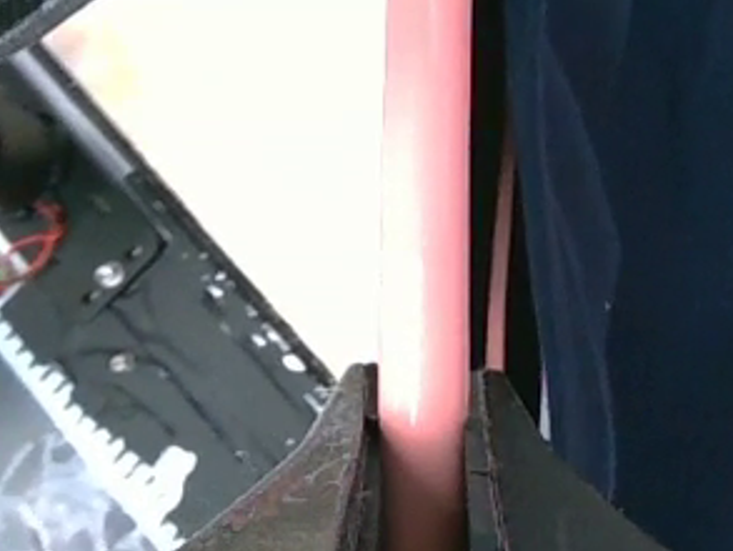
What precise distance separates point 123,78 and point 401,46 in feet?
1.584

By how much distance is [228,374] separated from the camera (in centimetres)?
55.2

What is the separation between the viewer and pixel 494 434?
0.359ft

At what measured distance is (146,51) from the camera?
0.578 m

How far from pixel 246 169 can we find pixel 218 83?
52mm

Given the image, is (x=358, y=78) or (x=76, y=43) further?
(x=76, y=43)

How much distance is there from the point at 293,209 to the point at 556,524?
47.1 centimetres

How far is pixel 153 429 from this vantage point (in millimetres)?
558

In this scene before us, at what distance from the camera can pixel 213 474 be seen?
54.9cm

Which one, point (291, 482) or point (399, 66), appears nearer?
point (291, 482)

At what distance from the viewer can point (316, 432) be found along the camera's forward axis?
4.41 inches

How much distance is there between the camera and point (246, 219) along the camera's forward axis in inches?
21.89

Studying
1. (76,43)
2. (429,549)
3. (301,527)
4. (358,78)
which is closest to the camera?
(301,527)

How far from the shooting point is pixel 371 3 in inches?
21.33

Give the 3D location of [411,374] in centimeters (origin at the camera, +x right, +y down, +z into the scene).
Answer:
(0.6, 1.2, 12.1)

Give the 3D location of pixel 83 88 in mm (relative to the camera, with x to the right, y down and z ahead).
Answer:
(-165, -110, 589)

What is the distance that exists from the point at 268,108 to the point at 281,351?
0.444 feet

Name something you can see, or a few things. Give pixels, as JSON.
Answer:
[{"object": "hanger", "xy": [424, 81]}, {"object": "t-shirt", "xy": [714, 181]}]
